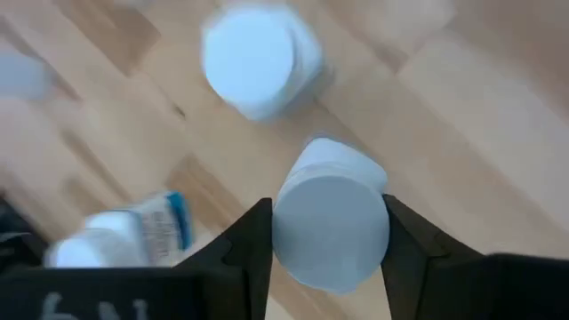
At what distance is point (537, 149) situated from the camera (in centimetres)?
16.6

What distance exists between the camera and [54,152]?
260 millimetres

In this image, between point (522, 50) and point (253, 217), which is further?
point (522, 50)

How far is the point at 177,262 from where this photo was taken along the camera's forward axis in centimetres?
21.7

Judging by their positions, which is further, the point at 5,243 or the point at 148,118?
the point at 5,243

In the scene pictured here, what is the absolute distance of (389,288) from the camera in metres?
0.081

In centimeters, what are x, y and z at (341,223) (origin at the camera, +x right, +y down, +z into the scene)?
(1.6, 1.9, 8.8)

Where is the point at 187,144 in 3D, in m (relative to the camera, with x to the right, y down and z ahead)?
(-0.079, -0.014, 0.223)

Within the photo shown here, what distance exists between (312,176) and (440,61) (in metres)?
0.133

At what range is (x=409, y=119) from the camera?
0.180 metres

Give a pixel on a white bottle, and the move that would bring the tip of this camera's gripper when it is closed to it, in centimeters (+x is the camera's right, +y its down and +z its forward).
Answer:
[329, 232], offset (0.2, 0.3, -2.0)

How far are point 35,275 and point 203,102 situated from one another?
0.191 meters

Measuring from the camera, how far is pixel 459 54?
0.167m

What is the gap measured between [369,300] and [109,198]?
0.232 meters

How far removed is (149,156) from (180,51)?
0.088m

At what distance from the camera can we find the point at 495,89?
165 mm

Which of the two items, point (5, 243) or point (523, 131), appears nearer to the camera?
point (523, 131)

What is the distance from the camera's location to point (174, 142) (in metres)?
0.225
